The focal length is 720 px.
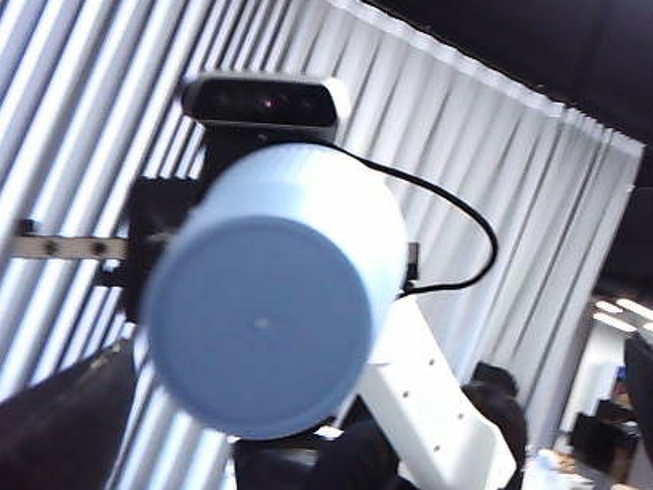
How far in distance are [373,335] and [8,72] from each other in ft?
10.52

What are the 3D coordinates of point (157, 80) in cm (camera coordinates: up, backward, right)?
(70.0, -313.2, -71.5)

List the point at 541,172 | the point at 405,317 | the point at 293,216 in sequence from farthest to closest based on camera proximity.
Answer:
the point at 541,172 > the point at 405,317 > the point at 293,216

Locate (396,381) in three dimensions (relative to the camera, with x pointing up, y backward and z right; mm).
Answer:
(-88, -468, 45)

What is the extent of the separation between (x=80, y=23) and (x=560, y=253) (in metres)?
2.41

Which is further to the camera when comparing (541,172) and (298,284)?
(541,172)

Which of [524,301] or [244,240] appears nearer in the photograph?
[244,240]

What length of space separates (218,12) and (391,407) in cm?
292.3

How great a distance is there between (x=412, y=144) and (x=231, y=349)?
3.15 metres

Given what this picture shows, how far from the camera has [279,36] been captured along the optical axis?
315.9cm

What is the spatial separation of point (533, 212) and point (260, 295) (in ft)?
11.29

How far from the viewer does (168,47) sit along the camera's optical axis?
3116mm

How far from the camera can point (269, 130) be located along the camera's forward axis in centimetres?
33.4

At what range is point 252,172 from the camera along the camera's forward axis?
0.21 metres

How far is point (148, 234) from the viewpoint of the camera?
33.5 cm

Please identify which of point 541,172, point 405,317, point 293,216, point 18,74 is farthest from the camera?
point 541,172

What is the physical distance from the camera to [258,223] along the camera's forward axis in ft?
0.56

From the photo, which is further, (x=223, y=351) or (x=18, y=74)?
(x=18, y=74)

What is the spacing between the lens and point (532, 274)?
3.49 m

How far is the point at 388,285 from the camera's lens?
0.643 feet

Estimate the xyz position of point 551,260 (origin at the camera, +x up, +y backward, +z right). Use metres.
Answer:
(-0.076, -3.509, 1.105)

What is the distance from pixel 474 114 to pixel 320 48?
30.32 inches

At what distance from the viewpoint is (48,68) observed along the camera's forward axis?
304.2 cm
